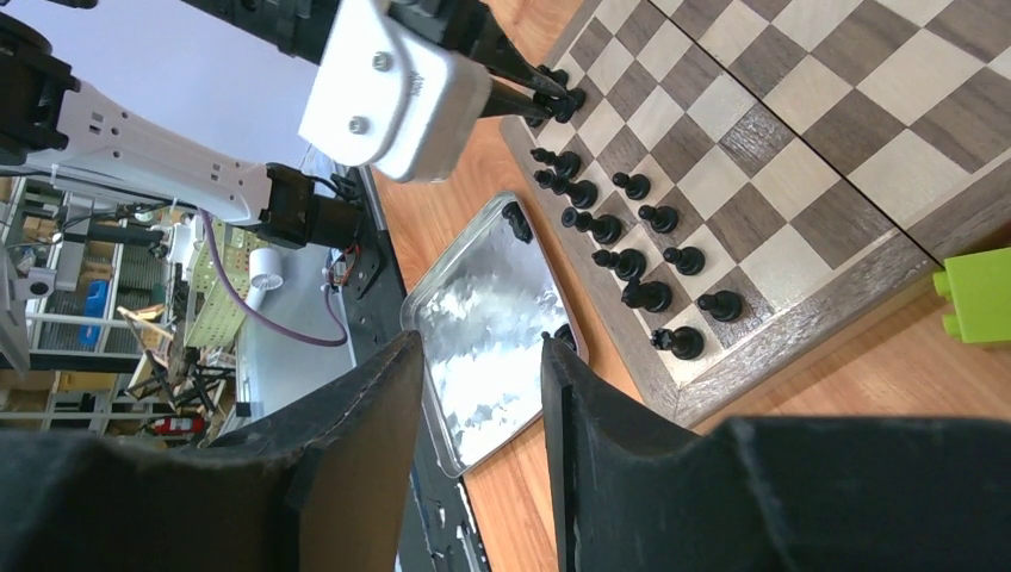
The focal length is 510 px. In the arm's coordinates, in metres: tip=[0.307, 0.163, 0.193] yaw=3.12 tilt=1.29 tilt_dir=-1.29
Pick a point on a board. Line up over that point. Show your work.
Board: at (805, 249)
Where the gripper would land: (722, 379)
Error right in the image ≈ 0.047 m
Error up in the image ≈ 0.054 m
Image right, in the arm's axes = (cos(yaw), sin(yaw)) = (cos(3.12), sin(3.12)) = (-1.000, 0.022)
Image up, in the arm's axes = (-sin(yaw), cos(yaw)) = (-0.022, -1.000)
Move = error right × image right + error up × image up = 0.047 × (-1.000, 0.022) + 0.054 × (-0.022, -1.000) = (-0.048, -0.053) m
Goal = tip + move = (0.307, 0.163) + (-0.048, -0.053) = (0.259, 0.110) m
Length of the move = √((-0.048)² + (-0.053)²) = 0.072 m
Lined up to begin with (within 0.02 m)? 0.072 ≥ 0.02, so no
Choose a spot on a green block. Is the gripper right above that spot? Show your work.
Green block: at (974, 279)
Where the gripper would land: (722, 379)
Error right in the image ≈ 0.100 m
Error up in the image ≈ 0.026 m
Image right, in the arm's axes = (cos(yaw), sin(yaw)) = (cos(3.12), sin(3.12)) = (-1.000, 0.022)
Image up, in the arm's axes = (-sin(yaw), cos(yaw)) = (-0.022, -1.000)
Move = error right × image right + error up × image up = 0.100 × (-1.000, 0.022) + 0.026 × (-0.022, -1.000) = (-0.101, -0.024) m
Goal = tip + move = (0.307, 0.163) + (-0.101, -0.024) = (0.206, 0.139) m
Length of the move = √((-0.101)² + (-0.024)²) = 0.104 m
Lined up (within 0.02 m)? 0.104 ≥ 0.02, so no
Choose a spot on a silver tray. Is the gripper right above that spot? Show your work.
Silver tray: at (485, 300)
Where the gripper would land: (722, 379)
Error right in the image ≈ -0.207 m
Error up in the image ≈ 0.084 m
Image right, in the arm's axes = (cos(yaw), sin(yaw)) = (cos(3.12), sin(3.12)) = (-1.000, 0.022)
Image up, in the arm's axes = (-sin(yaw), cos(yaw)) = (-0.022, -1.000)
Move = error right × image right + error up × image up = -0.207 × (-1.000, 0.022) + 0.084 × (-0.022, -1.000) = (0.205, -0.089) m
Goal = tip + move = (0.307, 0.163) + (0.205, -0.089) = (0.512, 0.074) m
Length of the move = √(0.205² + (-0.089)²) = 0.223 m
Lined up (within 0.02 m)? 0.223 ≥ 0.02, so no
